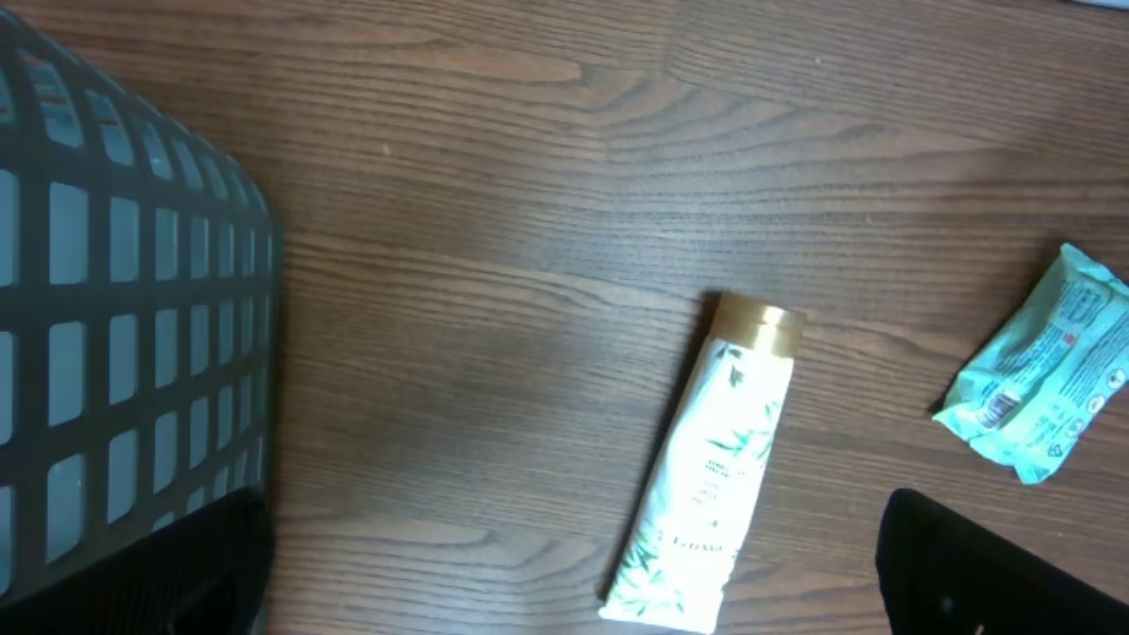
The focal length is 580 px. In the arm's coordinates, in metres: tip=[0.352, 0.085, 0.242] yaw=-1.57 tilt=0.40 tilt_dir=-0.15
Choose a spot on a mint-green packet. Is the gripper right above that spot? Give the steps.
Mint-green packet: at (1041, 380)
Spot straight below the gripper: (538, 352)
Error right in the picture: about 0.301 m
Error up in the picture: about -0.015 m
Picture right, in the arm's axes = (cos(yaw), sin(yaw)) = (cos(-1.57), sin(-1.57)) = (0.001, -1.000)
Picture up, in the arm's axes = (-sin(yaw), cos(yaw)) = (1.000, 0.001)
Move = error right * picture right + error up * picture up = 0.301 * (0.001, -1.000) + (-0.015) * (1.000, 0.001) = (-0.015, -0.301) m
Goal = tip + move = (0.352, 0.085) + (-0.015, -0.301) = (0.337, -0.216) m
Length of the move = sqrt((-0.015)^2 + (-0.301)^2) = 0.301 m
Lined up (within 0.02 m)? 0.301 >= 0.02, so no
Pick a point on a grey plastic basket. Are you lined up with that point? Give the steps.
Grey plastic basket: at (143, 237)
Spot straight below the gripper: (538, 352)
Error right in the picture: about -0.127 m
Error up in the picture: about 0.054 m
Picture right, in the arm's axes = (cos(yaw), sin(yaw)) = (cos(-1.57), sin(-1.57)) = (0.001, -1.000)
Picture up, in the arm's axes = (-sin(yaw), cos(yaw)) = (1.000, 0.001)
Move = error right * picture right + error up * picture up = -0.127 * (0.001, -1.000) + 0.054 * (1.000, 0.001) = (0.054, 0.127) m
Goal = tip + move = (0.352, 0.085) + (0.054, 0.127) = (0.406, 0.212) m
Length of the move = sqrt(0.054^2 + 0.127^2) = 0.138 m
Lined up (within 0.02 m)? 0.138 >= 0.02, so no
